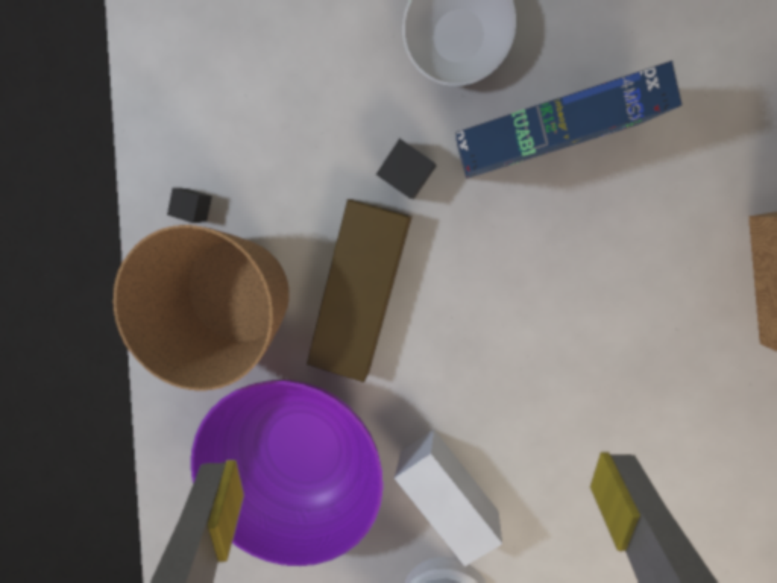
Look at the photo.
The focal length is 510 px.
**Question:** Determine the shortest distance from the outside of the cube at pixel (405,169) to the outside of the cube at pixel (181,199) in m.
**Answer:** 0.16 metres

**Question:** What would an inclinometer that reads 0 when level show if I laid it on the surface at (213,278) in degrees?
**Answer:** 0 degrees

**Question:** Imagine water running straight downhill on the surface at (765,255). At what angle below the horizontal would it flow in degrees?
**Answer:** 90 degrees

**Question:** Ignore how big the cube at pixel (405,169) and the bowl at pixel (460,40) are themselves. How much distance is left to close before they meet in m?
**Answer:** 0.05 metres

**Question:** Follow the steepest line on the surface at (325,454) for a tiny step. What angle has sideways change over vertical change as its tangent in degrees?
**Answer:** 90 degrees

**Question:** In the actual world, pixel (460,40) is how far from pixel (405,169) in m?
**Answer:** 0.12 metres

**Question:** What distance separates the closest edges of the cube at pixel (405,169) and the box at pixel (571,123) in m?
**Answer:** 0.02 metres

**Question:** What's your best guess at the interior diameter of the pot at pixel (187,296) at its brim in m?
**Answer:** 0.13 metres

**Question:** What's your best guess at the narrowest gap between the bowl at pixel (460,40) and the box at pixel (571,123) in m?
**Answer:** 0.04 metres

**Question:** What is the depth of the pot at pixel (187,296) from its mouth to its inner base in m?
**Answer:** 0.09 metres

